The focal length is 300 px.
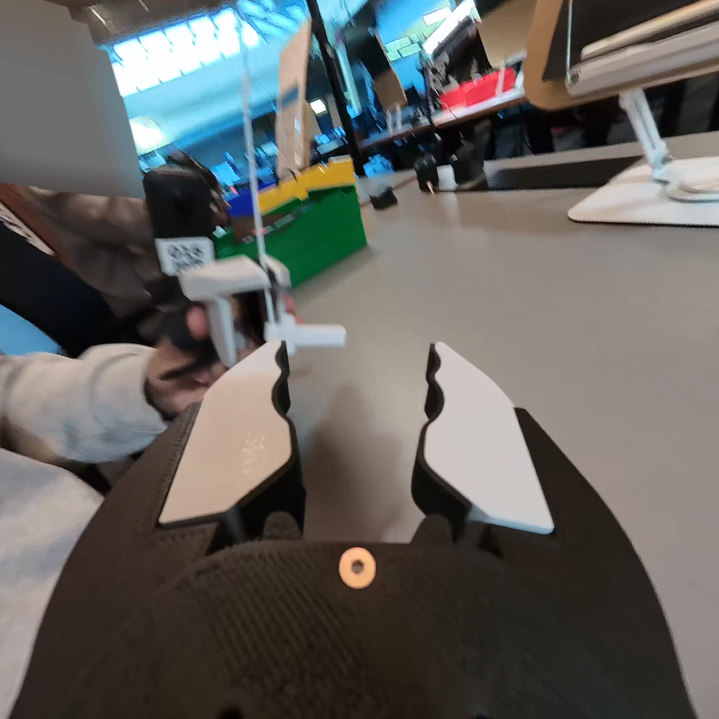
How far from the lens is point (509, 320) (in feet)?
0.896

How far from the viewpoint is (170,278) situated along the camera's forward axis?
17.7cm

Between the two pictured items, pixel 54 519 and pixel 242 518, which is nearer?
pixel 242 518

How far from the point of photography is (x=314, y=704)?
3.8 cm

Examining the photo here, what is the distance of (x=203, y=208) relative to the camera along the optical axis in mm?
243

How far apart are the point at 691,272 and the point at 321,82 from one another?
21.288 ft

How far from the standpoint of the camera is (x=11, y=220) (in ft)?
3.742

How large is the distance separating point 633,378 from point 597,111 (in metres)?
2.164

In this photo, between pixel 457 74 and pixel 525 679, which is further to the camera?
pixel 457 74

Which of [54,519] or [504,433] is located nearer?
[504,433]

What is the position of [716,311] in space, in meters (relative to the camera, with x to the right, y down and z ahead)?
(0.244, -0.033, 0.206)

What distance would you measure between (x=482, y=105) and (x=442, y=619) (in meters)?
2.383

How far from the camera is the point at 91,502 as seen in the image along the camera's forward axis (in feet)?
0.809

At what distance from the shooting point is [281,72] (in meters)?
1.199

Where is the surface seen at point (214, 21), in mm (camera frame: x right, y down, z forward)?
(-2102, -4915, 4382)

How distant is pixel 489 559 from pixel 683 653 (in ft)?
0.425

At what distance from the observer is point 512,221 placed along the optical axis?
0.426m

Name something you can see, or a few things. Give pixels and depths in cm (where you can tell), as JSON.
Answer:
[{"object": "table", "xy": [525, 311], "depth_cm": 27.4}, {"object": "white monitor stand", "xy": [642, 194], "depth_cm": 35.0}, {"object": "green bin", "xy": [323, 229], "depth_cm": 50.3}, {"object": "yellow bin", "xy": [311, 182]}]
